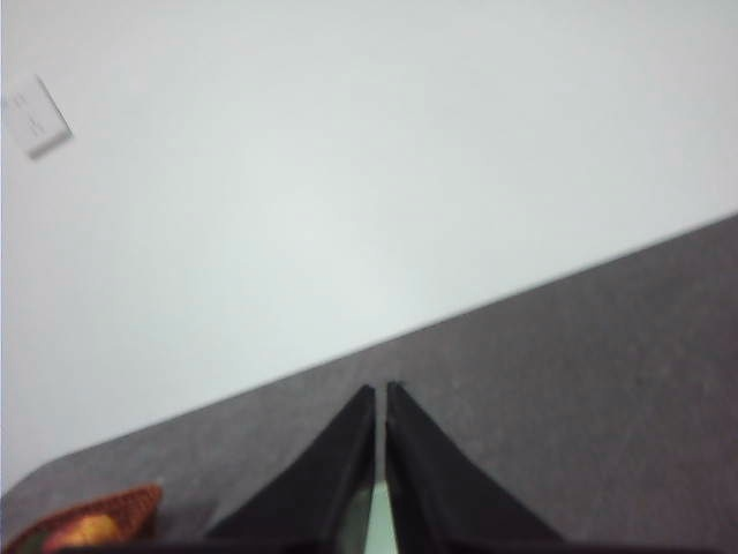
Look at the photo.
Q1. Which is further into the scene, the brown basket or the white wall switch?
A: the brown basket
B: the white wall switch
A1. B

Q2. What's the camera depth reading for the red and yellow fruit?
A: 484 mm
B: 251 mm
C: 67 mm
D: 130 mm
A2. A

